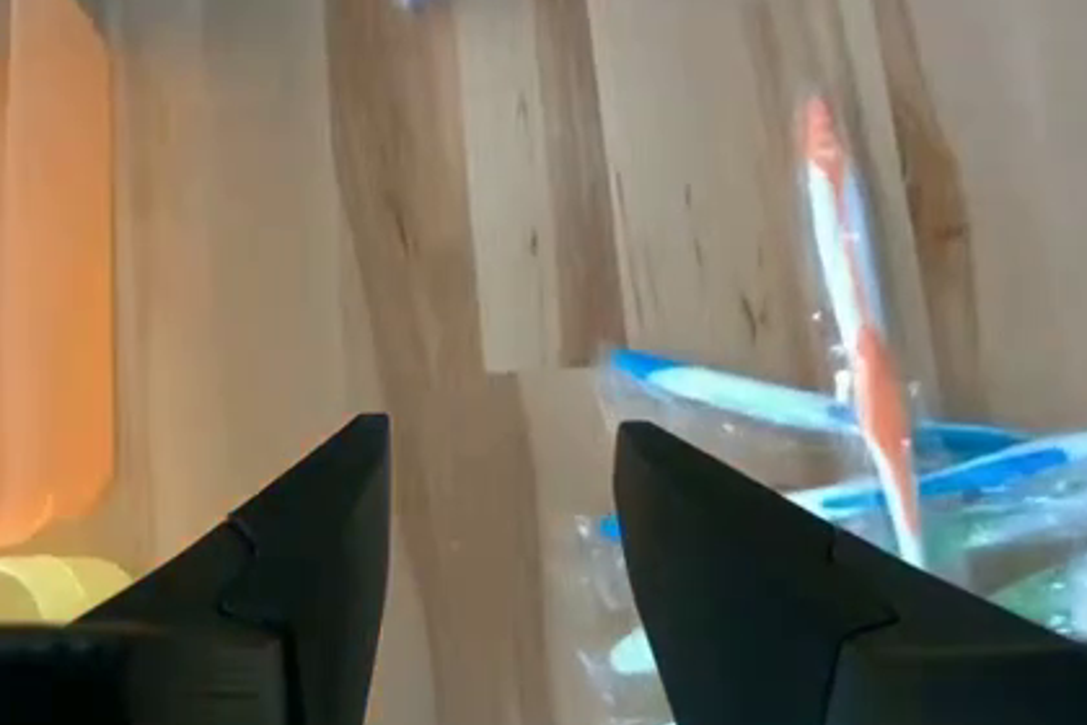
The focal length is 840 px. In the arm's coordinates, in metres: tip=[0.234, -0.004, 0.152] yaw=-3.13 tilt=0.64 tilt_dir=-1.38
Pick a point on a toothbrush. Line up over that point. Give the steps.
Toothbrush: pixel (829, 167)
Where the gripper would land: (533, 526)
Error right in the image ≈ 0.097 m
Error up in the image ≈ 0.109 m
Image right, in the arm's axes = (cos(yaw), sin(yaw)) = (cos(-3.13), sin(-3.13)) = (-1.000, -0.012)
Image up, in the arm's axes = (-sin(yaw), cos(yaw)) = (0.012, -1.000)
Move = error right * image right + error up * image up = 0.097 * (-1.000, -0.012) + 0.109 * (0.012, -1.000) = (-0.096, -0.110) m
Goal = tip + move = (0.234, -0.004) + (-0.096, -0.110) = (0.138, -0.114) m
Length of the move = sqrt((-0.096)^2 + (-0.110)^2) = 0.146 m
Lined up already (within 0.02 m)? 0.146 >= 0.02, so no
